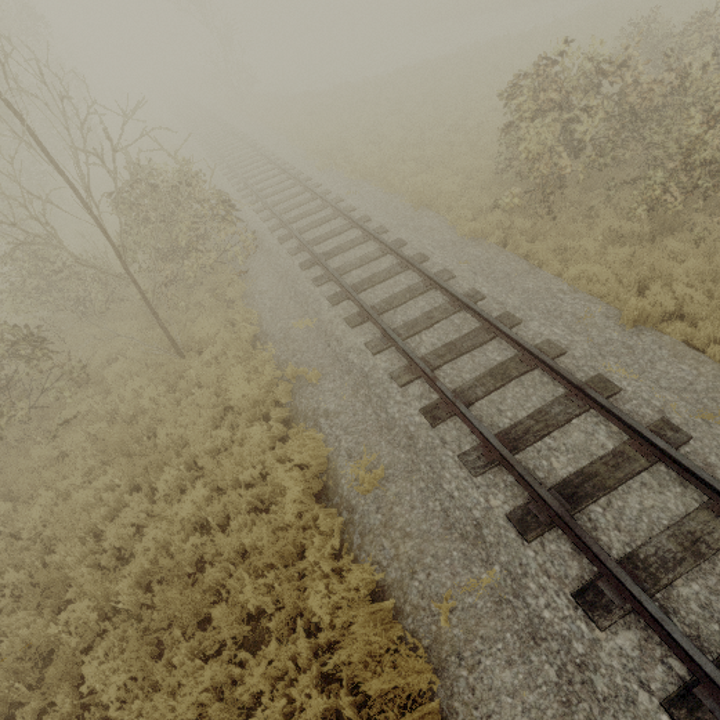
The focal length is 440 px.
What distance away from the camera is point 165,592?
6070 millimetres

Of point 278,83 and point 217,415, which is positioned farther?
point 278,83

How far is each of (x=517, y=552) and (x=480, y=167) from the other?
12.2 metres

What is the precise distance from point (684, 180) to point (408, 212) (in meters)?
6.38

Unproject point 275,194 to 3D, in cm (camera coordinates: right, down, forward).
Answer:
(-302, -596, 1595)

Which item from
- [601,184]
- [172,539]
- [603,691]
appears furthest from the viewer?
[601,184]

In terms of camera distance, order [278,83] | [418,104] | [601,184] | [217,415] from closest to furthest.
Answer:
[217,415] → [601,184] → [418,104] → [278,83]

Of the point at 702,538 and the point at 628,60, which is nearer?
the point at 702,538

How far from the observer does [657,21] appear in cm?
1445

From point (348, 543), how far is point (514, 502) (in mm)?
2311

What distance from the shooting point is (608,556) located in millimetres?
4525

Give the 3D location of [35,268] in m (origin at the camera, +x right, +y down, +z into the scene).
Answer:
(-8.06, -2.26, 11.11)

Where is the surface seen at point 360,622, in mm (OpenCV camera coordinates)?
(4, 2990, 5031)

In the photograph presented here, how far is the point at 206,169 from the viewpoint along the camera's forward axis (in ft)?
70.4

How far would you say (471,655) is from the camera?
14.9 ft

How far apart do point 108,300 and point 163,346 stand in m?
3.25

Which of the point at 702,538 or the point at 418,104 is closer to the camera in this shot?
the point at 702,538

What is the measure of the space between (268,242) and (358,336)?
236 inches

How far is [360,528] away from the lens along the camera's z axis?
6.04m

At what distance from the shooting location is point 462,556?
5283mm

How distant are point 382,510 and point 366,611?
1.29 m

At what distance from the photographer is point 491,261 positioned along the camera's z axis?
9649mm
